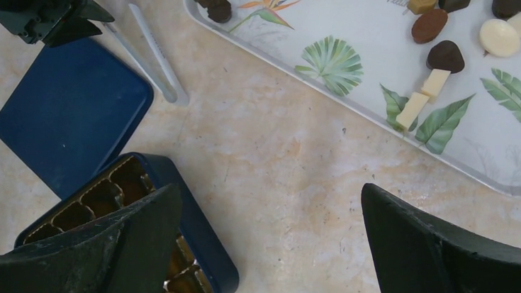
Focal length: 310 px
Q: Is the blue lid beyond where the jaws end up after a 330 millimetres advance along their pointing direction? Yes or no?
A: no
Q: Can you tell me the distance from the gripper's fingers to the tray seen at (497, 127)? Answer in mm.
A: 261 millimetres
Q: what sideways move puts the gripper in line with the brown compartment insert seen at (103, 197)? Answer in mm.
A: 190 millimetres left
